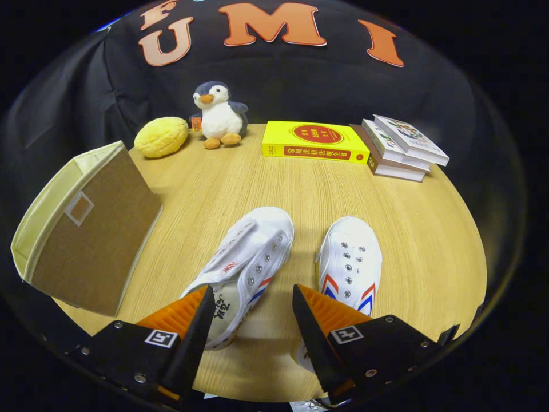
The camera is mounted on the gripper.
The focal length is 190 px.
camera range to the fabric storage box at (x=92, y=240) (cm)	15.5
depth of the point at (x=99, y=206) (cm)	17.1
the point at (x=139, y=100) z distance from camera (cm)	66.2
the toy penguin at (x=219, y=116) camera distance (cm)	43.5
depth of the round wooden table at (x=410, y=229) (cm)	27.7
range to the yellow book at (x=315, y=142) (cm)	42.4
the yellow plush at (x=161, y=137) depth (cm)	42.1
